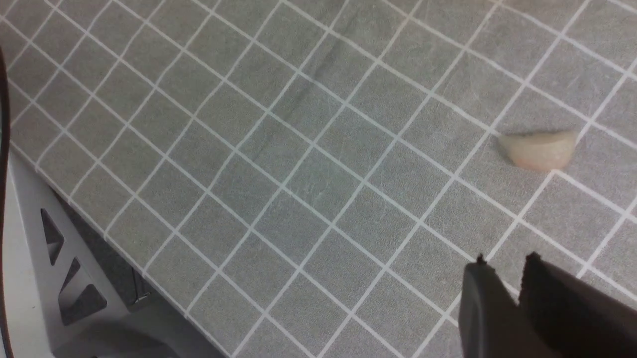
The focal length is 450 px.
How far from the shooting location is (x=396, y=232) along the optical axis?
12.27 inches

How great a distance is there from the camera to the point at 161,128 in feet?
1.222

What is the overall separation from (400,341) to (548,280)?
21.7 centimetres

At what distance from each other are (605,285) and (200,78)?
1.067 feet

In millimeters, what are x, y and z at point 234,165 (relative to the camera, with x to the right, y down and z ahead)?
(-73, -17, 349)

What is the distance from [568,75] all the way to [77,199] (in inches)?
15.23

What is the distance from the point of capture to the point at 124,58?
15.52 inches

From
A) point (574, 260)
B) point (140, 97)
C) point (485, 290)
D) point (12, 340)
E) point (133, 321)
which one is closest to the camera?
point (485, 290)

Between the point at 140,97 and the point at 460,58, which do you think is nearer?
the point at 460,58

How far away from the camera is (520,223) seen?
0.962 feet

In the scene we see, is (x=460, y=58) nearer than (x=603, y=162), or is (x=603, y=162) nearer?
(x=603, y=162)

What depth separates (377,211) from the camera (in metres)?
0.317

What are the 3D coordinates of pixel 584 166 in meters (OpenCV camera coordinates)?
(0.164, -0.013, 0.290)

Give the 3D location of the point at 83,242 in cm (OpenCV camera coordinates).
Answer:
(-26.6, 6.0, 49.4)

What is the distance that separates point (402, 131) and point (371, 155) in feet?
0.092

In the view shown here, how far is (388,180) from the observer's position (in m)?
0.318

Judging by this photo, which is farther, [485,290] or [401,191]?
[401,191]

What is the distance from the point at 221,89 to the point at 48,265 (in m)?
0.281

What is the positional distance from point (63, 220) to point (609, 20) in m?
0.521

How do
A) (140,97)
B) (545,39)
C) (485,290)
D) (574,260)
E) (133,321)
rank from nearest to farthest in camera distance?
1. (485,290)
2. (574,260)
3. (545,39)
4. (140,97)
5. (133,321)

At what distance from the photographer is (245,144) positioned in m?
0.350

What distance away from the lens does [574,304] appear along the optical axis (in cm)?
8.9

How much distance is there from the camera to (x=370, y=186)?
1.051 ft
